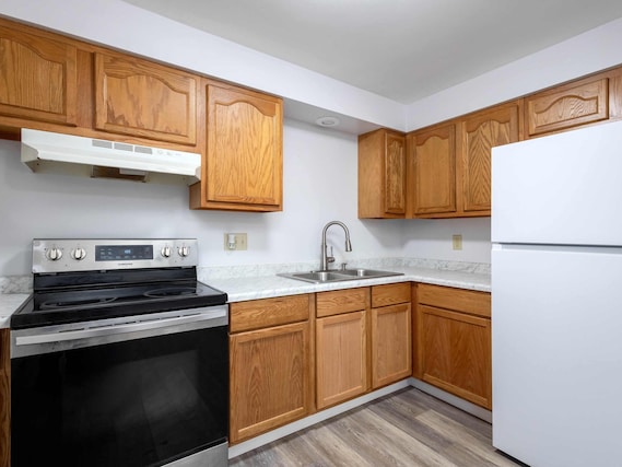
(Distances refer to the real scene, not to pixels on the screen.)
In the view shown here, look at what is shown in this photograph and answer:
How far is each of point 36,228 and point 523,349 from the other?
8.05 feet

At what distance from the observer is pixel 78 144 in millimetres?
1507

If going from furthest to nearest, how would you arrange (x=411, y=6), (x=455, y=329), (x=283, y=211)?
(x=283, y=211) > (x=455, y=329) > (x=411, y=6)

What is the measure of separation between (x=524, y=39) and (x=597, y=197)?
114 centimetres

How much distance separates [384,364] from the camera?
7.38ft

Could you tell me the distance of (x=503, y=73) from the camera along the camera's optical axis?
2157 mm

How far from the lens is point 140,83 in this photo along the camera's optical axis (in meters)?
1.68

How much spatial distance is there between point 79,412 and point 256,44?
201 cm

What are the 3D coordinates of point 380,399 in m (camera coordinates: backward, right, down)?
(-2.28, 0.49, 1.17)

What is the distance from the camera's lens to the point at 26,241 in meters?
1.68

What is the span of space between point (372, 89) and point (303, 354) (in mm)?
1995

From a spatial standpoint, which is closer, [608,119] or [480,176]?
[608,119]

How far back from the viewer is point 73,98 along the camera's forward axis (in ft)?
5.06

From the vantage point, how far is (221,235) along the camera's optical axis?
7.26 feet

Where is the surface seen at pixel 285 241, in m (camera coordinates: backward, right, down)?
(-2.48, -0.19, 0.06)

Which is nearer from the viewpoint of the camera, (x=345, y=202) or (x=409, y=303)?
(x=409, y=303)

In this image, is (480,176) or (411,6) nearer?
(411,6)

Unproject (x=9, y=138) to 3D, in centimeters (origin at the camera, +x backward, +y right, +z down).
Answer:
(-163, -144, -45)

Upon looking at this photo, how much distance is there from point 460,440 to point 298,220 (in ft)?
5.69

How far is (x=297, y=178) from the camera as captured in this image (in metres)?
2.55

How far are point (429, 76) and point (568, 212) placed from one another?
145cm

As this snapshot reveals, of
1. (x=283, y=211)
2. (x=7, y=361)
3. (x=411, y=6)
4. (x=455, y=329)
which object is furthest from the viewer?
(x=283, y=211)

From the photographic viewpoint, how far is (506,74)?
7.02 ft
